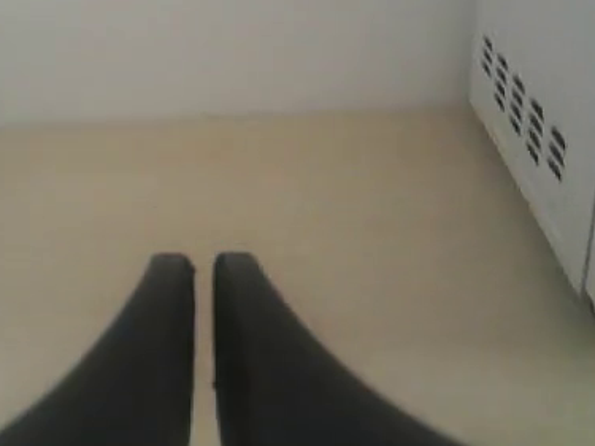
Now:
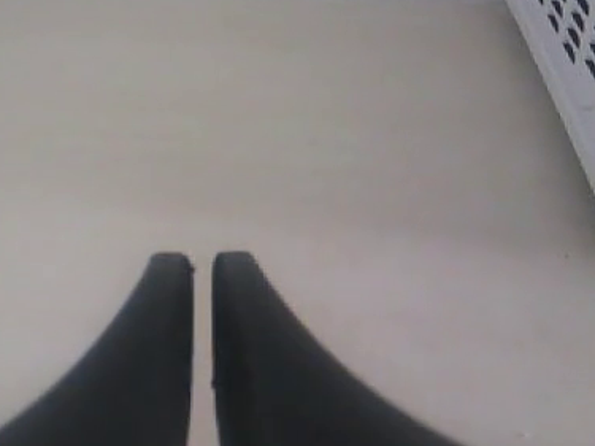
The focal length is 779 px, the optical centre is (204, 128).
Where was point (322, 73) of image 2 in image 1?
[303, 191]
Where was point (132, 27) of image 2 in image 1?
[116, 161]
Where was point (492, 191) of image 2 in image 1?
[478, 297]
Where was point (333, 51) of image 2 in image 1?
[312, 168]
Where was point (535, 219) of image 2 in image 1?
[523, 323]
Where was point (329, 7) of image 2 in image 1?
[304, 124]
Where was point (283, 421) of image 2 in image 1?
on the gripper
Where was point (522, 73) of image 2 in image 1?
[495, 175]
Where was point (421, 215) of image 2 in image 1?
[411, 328]
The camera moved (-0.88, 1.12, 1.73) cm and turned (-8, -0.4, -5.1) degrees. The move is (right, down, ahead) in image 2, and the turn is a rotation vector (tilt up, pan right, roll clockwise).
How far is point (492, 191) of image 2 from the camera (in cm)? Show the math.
Match in image 1: (478, 297)
Lens distortion: small
Corrected for the turn = (478, 297) rotated by (8, 0.4, 5.1) degrees = (467, 209)
Shift in x = 467 − 492 = -25 px
Pixels from centre = 467 − 204 = 263 px
Depth = (focal length × move right − pixels from centre × move ahead) ÷ shift = (779 × (-0.88) − 263 × 1.73) ÷ (-25) = (-685.52 − 454.99) ÷ (-25) = -1140.51 ÷ (-25) = 45.6 cm
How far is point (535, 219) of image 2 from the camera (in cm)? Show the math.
Match in image 1: (523, 323)
Lens distortion: small
Corrected for the turn = (523, 323) rotated by (8, 0.4, 5.1) degrees = (507, 238)
Shift in x = 507 − 535 = -28 px
Pixels from centre = 507 − 204 = 303 px
Depth = (focal length × move right − pixels from centre × move ahead) ÷ shift = (779 × (-0.88) − 303 × 1.73) ÷ (-28) = (-685.52 − 524.19) ÷ (-28) = -1209.71 ÷ (-28) = 43.2 cm
